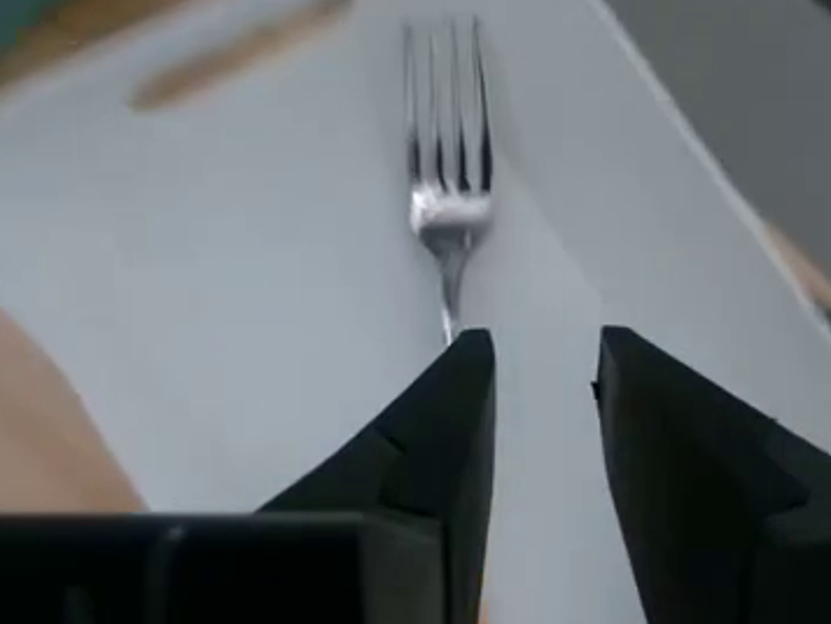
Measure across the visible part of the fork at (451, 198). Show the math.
Physical size ≈ 8.3 cm
Opposite edges: (442, 19), (457, 314)
Apparent size = √((457 − 442)² + (314 − 19)²) = 295 px
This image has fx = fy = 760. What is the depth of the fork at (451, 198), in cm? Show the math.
Depth = focal length × physical size / apparent size = 760 × 8.3 / 295 = 21.4 cm
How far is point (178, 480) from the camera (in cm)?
19.9
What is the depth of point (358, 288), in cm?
21.8
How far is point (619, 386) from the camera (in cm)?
9.7
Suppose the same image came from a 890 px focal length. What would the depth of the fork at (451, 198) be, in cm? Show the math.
Depth = focal length × physical size / apparent size = 890 × 8.3 / 295 = 25.0 cm
